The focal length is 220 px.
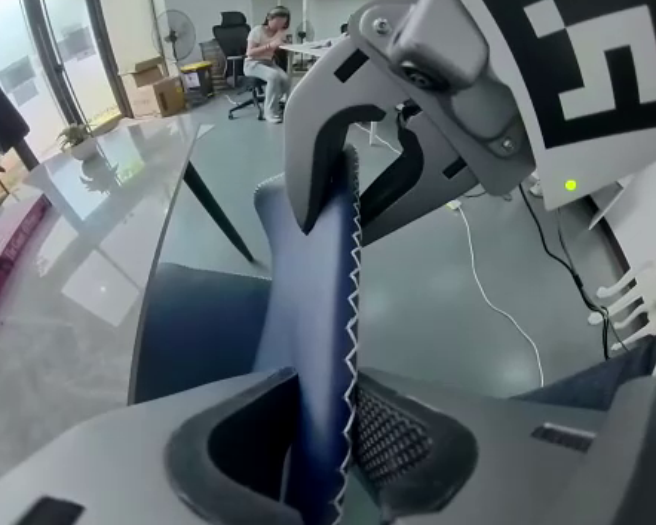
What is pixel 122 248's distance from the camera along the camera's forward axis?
20.6cm

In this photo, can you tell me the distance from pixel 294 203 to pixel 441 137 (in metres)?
0.094

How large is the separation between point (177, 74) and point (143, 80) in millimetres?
572

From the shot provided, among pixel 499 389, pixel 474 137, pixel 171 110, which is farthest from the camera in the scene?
pixel 171 110

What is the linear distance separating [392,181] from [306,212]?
5.6 centimetres

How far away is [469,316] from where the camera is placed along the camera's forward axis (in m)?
0.975

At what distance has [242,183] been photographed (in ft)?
4.715

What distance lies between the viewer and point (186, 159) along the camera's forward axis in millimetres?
317

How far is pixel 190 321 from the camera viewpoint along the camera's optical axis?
0.435 metres

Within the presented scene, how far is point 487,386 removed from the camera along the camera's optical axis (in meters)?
0.792

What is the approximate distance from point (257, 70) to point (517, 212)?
2.655 metres

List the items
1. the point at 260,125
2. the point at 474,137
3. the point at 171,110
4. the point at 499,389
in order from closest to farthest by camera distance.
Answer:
the point at 474,137 < the point at 499,389 < the point at 260,125 < the point at 171,110

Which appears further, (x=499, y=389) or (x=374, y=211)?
(x=499, y=389)

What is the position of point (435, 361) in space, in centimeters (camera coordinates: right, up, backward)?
(45.3, -41.2, -85.6)

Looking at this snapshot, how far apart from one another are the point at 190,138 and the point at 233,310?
373 millimetres

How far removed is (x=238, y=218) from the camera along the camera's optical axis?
48.79 inches

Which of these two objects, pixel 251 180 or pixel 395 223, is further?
pixel 251 180

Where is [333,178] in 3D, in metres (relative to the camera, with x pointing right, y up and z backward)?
(0.004, 0.054, -0.140)

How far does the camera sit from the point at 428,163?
11.3 cm

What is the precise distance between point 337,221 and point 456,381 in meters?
1.006

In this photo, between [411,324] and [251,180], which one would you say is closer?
[411,324]

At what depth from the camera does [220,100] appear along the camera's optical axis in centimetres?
261.2

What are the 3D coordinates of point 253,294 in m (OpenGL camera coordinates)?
(-0.172, -0.074, -0.498)
